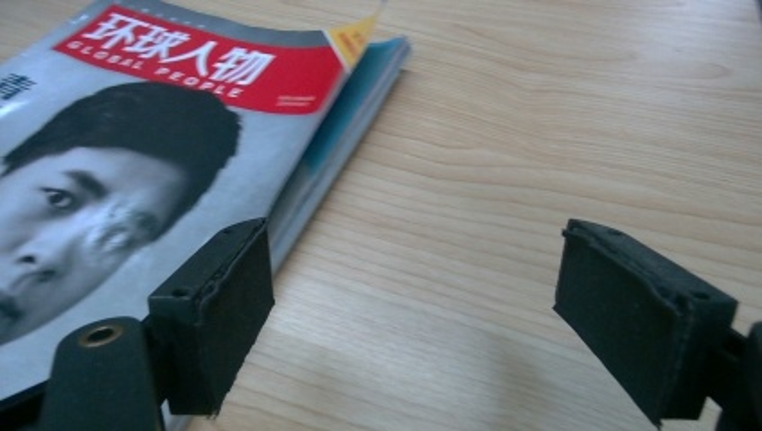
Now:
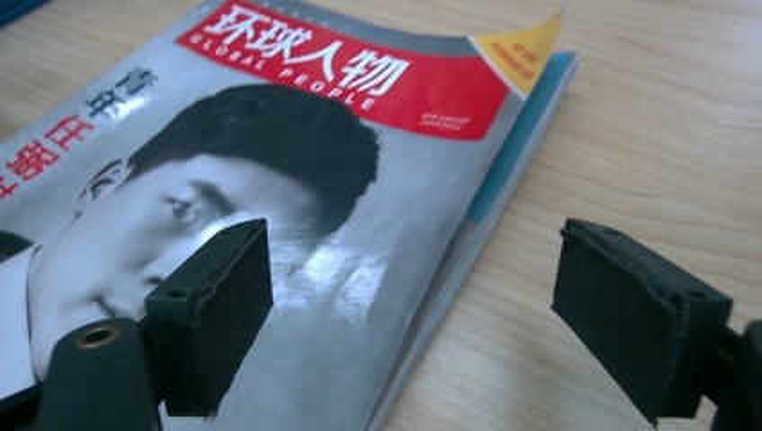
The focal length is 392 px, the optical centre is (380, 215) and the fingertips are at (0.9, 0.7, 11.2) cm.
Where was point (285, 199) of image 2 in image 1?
[155, 178]
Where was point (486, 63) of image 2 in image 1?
[333, 51]
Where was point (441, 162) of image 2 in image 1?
[289, 133]
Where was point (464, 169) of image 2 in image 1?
[303, 136]
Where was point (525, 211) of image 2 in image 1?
[365, 168]
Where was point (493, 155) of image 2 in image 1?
[321, 120]
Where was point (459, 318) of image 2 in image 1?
[302, 258]
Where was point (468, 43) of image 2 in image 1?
[322, 36]
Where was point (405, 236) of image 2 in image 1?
[255, 195]
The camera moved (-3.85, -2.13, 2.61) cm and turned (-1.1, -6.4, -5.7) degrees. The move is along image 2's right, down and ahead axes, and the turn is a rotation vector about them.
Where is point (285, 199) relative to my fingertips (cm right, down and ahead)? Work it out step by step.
In image 1: (155, 178)
Lens distortion: small
Without the rotation = (155, 178) rotated by (1.1, 6.4, 5.7) degrees = (214, 154)
Disparity in x = 214 - 285 = -71 px
Pixels from centre = 214 - 380 = -166 px
Depth = (focal length × move right - pixels from centre × move ahead) / disparity = (392 × (-3.85) - (-166) × 2.61) / (-71) = (-1509.2 - (-433.26)) / (-71) = -1075.94 / (-71) = 15.2 cm
Right of the camera = (x - centre x) × depth / focal length = (285 - 380) × 15.2 / 392 = -3.7 cm
Down from the camera = (y - centre y) × depth / focal length = (199 - 215) × 15.2 / 392 = -0.6 cm
Offset = (right, down, depth) - fingertips = (-3.7, -0.6, 15.2) - (0.9, 0.7, 11.2) = (-4.6, -1.3, 4.0) cm
Would the fingertips close on that exact spot? no
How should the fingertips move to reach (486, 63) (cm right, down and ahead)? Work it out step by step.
In image 1: (333, 51)
Lens distortion: small
Without the rotation = (333, 51) rotated by (1.1, 6.4, 5.7) degrees = (394, 41)
Disparity in x = 394 - 486 = -92 px
Pixels from centre = 394 - 380 = 14 px
Depth = (focal length × move right - pixels from centre × move ahead) / disparity = (392 × (-3.85) - 14 × 2.61) / (-92) = (-1509.2 - 36.54) / (-92) = -1545.74 / (-92) = 16.8 cm
Right of the camera = (x - centre x) × depth / focal length = (486 - 380) × 16.8 / 392 = 4.5 cm
Down from the camera = (y - centre y) × depth / focal length = (63 - 215) × 16.8 / 392 = -6.5 cm
Offset = (right, down, depth) - fingertips = (4.5, -6.5, 16.8) - (0.9, 0.7, 11.2) = (3.6, -7.2, 5.6) cm
Would the fingertips close on that exact spot? no
